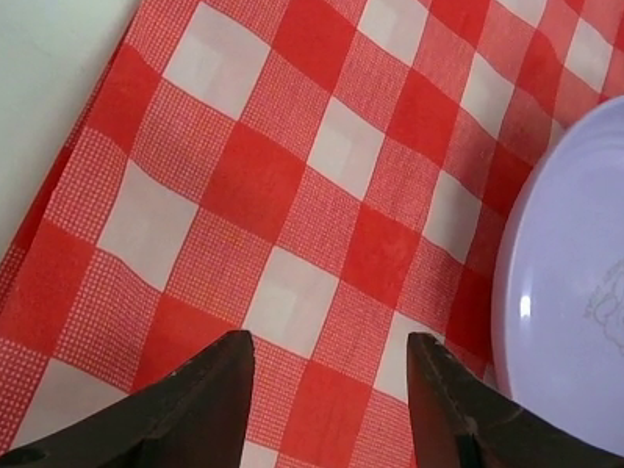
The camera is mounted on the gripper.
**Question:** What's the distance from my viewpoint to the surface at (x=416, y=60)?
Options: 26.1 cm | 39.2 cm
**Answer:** 26.1 cm

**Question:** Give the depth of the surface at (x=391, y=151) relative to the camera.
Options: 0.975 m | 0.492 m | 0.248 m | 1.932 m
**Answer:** 0.248 m

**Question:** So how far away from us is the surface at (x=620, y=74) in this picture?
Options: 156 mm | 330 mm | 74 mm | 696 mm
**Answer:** 330 mm

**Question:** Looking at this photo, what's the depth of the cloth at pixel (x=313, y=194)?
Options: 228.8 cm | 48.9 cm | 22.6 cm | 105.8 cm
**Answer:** 22.6 cm

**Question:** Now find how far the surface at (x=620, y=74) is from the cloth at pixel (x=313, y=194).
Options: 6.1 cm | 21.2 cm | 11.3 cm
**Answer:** 21.2 cm

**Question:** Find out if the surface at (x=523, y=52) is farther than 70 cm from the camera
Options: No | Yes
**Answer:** No

